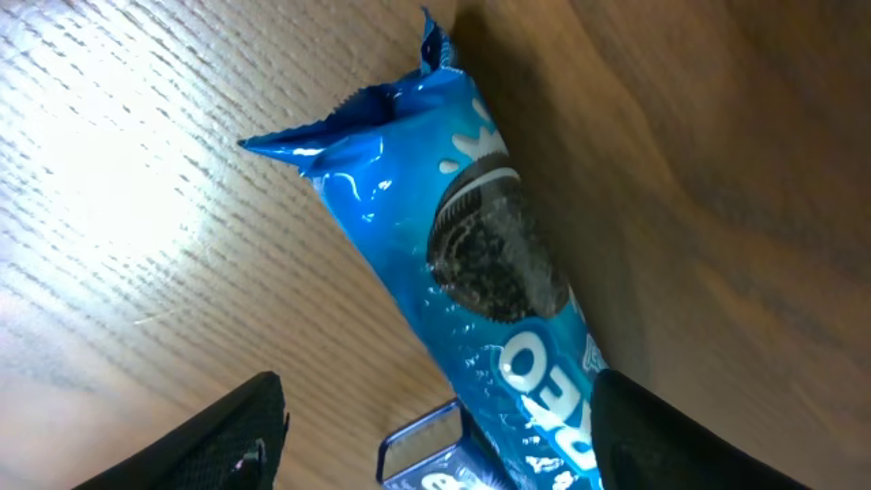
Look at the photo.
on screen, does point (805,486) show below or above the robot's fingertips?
below
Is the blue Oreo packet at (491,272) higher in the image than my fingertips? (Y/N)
Y
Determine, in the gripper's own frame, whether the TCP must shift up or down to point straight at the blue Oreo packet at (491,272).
up
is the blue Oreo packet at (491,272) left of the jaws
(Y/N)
N
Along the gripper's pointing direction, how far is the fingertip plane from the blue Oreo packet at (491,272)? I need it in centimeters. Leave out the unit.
1.2
